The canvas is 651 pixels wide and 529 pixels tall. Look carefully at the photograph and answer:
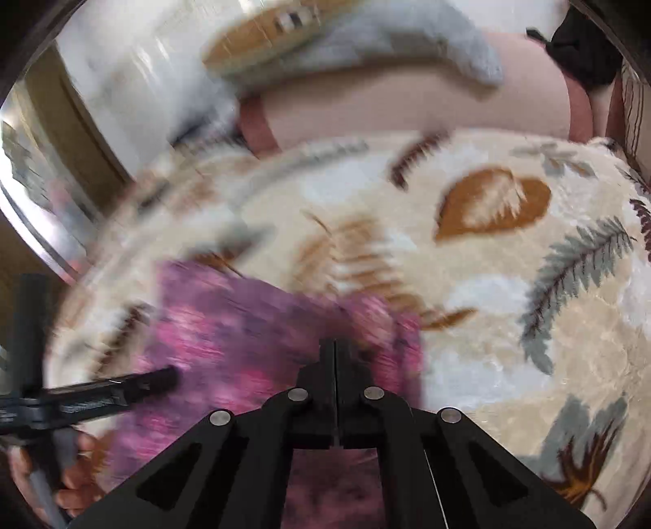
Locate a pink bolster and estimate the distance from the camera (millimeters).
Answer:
(407, 110), 350 millimeters

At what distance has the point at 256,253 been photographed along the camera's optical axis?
0.872ft

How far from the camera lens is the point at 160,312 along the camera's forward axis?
0.606ft

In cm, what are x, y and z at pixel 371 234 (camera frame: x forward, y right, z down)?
(23.7, 4.2, -3.9)

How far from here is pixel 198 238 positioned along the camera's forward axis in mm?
316

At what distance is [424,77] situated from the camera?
29.8 cm

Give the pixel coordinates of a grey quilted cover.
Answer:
(407, 45)

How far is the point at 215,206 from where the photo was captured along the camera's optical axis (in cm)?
35.8

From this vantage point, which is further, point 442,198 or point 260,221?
point 260,221

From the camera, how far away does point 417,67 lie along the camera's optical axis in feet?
0.949

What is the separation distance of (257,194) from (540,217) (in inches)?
14.27

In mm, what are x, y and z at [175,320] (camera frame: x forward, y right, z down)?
(176, -124, 37)

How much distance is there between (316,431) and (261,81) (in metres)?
0.474

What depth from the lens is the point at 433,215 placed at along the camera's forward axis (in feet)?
0.748

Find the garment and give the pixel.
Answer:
(244, 326)

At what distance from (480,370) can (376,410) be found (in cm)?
10.4

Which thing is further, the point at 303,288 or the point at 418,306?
the point at 303,288

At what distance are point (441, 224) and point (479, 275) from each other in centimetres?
6.7

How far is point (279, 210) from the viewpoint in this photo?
30.4 cm

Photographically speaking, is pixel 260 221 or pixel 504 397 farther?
pixel 260 221
